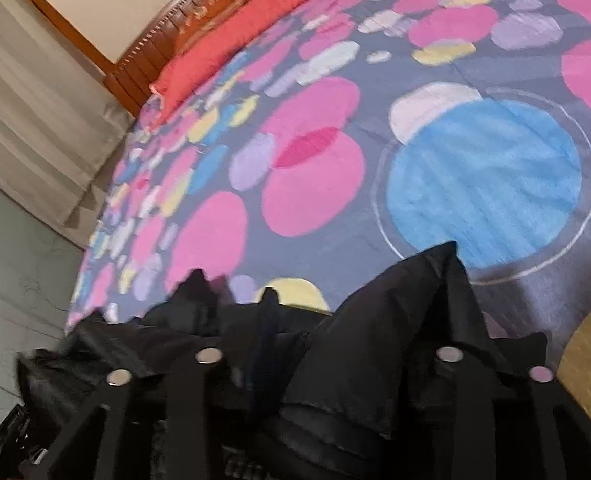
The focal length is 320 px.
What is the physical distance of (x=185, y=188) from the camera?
19.96 inches

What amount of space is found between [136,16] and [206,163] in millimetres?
1370

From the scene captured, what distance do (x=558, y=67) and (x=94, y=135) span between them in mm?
2019

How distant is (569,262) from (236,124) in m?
0.501

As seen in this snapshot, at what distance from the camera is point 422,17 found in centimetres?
32.2

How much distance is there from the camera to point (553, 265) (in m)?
0.123

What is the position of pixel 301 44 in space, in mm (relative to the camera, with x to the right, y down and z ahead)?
(3, -385, 534)

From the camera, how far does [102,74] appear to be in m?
1.316

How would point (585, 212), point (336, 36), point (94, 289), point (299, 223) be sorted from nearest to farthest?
point (585, 212), point (299, 223), point (336, 36), point (94, 289)

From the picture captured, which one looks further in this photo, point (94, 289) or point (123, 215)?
point (123, 215)

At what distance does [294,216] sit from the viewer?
0.283 metres

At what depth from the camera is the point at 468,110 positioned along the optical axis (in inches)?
8.09

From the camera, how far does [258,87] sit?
0.543 meters

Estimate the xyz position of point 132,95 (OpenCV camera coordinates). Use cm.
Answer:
(-90.1, -74.7, 139.1)

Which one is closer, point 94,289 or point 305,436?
point 305,436

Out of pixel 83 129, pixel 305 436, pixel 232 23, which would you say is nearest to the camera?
pixel 305 436

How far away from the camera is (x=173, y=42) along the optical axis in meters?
1.241

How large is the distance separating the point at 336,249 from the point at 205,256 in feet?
0.590

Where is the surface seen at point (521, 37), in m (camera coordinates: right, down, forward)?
(0.214, -0.196, 0.196)

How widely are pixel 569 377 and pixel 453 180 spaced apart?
14.8 cm

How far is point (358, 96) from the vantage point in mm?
308

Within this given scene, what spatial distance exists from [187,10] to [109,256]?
4.010 feet

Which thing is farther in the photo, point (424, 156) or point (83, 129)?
point (83, 129)
